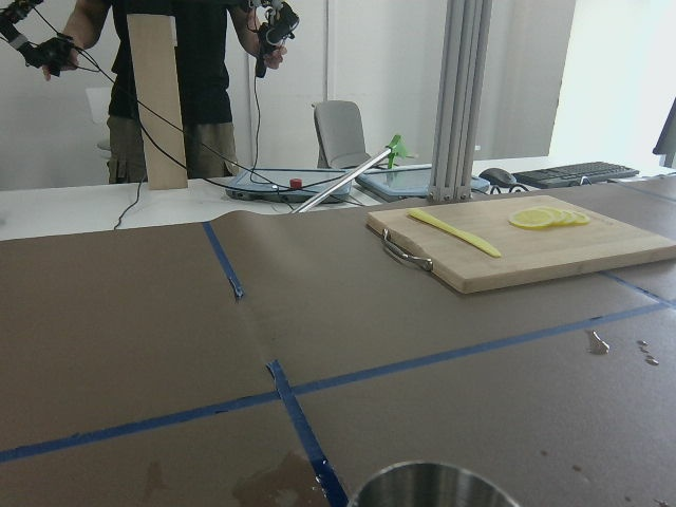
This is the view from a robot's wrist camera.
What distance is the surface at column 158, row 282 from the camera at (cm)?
about 51.0cm

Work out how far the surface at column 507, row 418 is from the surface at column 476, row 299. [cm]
about 17.7cm

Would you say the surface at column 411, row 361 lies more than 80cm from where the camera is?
no

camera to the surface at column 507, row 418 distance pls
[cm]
about 33.1cm

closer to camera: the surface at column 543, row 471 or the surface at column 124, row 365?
the surface at column 543, row 471

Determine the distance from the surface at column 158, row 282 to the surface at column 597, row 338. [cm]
about 42.3cm

